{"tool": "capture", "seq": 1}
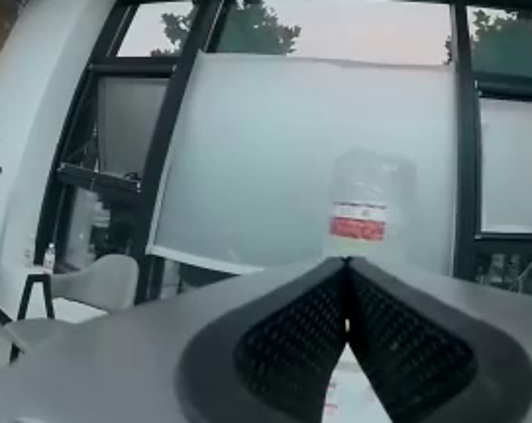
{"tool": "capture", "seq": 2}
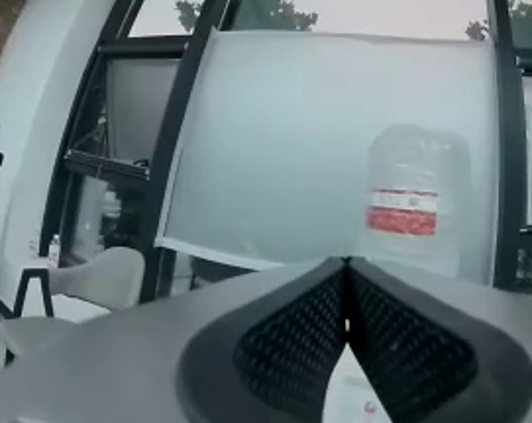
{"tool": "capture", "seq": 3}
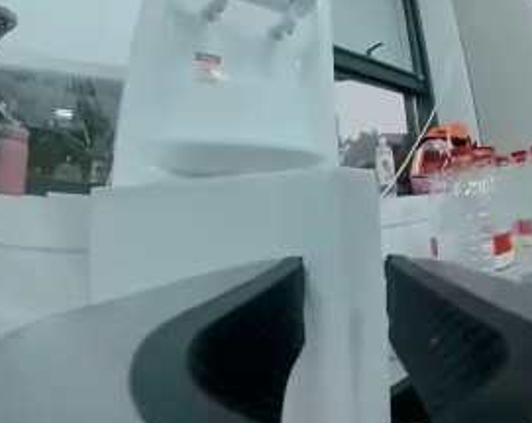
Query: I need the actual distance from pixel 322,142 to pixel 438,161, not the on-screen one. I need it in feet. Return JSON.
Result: {"result_ft": 3.4}
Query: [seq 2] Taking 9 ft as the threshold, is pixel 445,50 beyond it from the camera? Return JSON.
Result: {"result": false}
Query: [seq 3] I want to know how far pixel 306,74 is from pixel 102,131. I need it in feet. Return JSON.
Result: {"result_ft": 2.4}
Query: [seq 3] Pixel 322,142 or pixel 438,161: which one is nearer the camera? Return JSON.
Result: {"result": "pixel 322,142"}
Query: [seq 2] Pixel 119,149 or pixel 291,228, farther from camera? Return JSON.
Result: {"result": "pixel 119,149"}
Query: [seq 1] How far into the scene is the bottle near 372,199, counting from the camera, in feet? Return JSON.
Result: {"result_ft": 2.6}
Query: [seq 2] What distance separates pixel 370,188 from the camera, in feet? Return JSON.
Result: {"result_ft": 2.4}
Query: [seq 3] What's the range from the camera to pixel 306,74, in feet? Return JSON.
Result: {"result_ft": 1.4}
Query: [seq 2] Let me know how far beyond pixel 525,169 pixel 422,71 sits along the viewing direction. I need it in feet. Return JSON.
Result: {"result_ft": 0.7}
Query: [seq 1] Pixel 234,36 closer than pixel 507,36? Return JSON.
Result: {"result": false}
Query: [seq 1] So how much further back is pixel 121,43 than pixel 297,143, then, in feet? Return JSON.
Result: {"result_ft": 1.8}
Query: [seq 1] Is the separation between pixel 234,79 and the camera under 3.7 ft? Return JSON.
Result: {"result": false}
